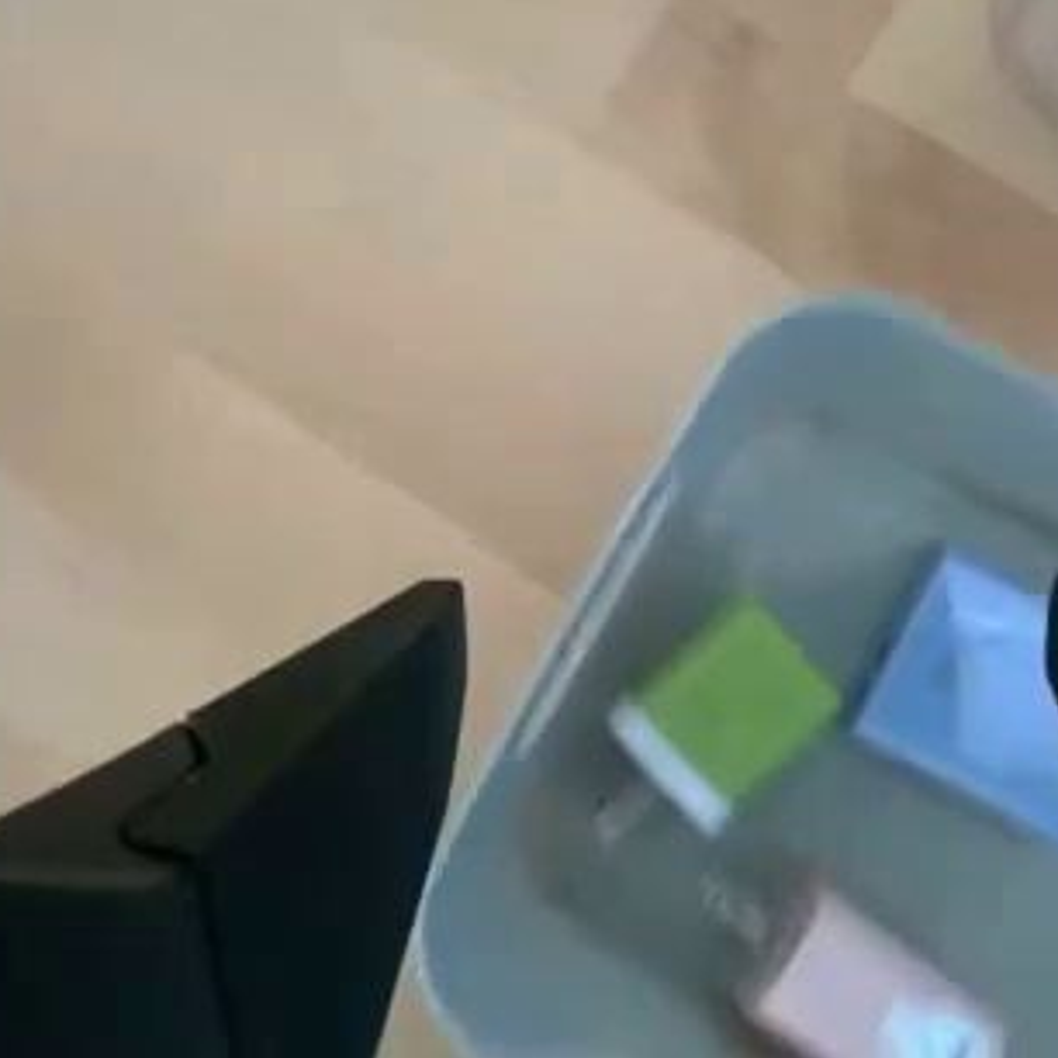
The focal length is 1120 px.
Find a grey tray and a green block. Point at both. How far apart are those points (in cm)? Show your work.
Grey tray: at (672, 561), depth ≈ 26.0 cm
Green block: at (727, 700), depth ≈ 22.4 cm
Gap in the image plane ≈ 2.6 cm
Depth gap = 26.0 − 22.4 = 3.6 cm
Distance = √(gap in the image plane² + depth gap²) = √(2.6² + 3.6²) = 4.4 cm
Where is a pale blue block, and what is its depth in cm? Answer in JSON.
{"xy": [966, 693], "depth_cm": 23.0}
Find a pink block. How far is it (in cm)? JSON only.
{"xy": [869, 987], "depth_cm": 20.5}
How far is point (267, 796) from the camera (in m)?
0.065
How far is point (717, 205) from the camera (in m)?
0.272
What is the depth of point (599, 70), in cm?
27.7
